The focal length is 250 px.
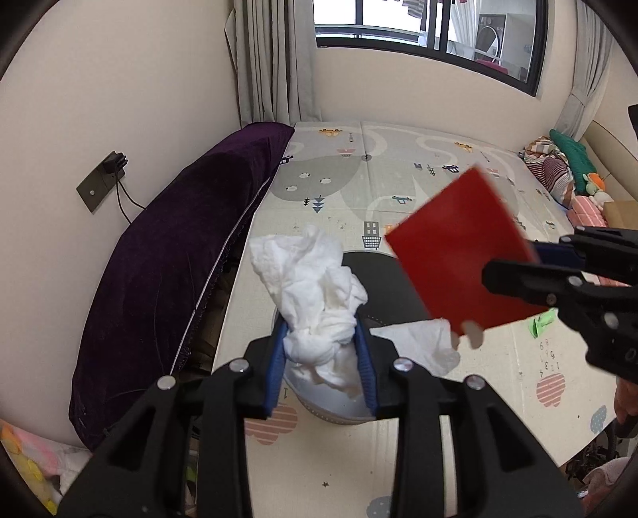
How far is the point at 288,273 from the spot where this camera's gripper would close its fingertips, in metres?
0.043

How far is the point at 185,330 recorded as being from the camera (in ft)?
1.659

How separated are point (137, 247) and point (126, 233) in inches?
3.94

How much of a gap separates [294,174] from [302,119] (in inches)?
24.27

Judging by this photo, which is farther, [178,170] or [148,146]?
[178,170]

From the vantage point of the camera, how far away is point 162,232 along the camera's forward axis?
21.52 inches

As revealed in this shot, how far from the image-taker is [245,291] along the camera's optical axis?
609 millimetres

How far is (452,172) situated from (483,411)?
3.785ft

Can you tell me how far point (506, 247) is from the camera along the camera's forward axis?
99 millimetres

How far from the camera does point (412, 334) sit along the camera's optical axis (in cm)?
11.0

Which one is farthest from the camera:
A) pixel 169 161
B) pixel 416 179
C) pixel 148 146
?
pixel 416 179

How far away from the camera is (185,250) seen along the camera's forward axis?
548mm

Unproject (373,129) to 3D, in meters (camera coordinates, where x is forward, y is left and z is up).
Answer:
(1.212, -0.287, 0.717)

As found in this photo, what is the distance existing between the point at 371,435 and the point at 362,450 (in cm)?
3.8

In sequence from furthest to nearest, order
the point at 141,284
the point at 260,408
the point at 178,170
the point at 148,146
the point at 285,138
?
1. the point at 285,138
2. the point at 178,170
3. the point at 148,146
4. the point at 141,284
5. the point at 260,408

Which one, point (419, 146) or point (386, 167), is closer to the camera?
point (386, 167)

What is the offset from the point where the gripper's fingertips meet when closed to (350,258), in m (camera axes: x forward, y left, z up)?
(0.221, -0.042, 0.035)

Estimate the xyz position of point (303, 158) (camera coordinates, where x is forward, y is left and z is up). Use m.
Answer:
(1.026, 0.079, 0.445)

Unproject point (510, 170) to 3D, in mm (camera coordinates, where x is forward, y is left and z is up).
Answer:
(1036, -1096, 511)

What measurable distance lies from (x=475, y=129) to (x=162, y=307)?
5.933 feet

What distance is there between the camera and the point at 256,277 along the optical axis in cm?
63.5

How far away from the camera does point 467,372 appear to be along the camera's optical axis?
1.528 ft

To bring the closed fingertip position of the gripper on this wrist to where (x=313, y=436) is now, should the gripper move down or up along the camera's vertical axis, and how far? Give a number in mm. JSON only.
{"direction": "down", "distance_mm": 326}

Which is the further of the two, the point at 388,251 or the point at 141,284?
the point at 388,251

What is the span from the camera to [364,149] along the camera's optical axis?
1.058 m

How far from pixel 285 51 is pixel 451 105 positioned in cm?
100.6

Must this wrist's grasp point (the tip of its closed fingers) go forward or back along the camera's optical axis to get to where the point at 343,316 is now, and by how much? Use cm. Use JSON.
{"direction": "back", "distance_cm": 3.2}
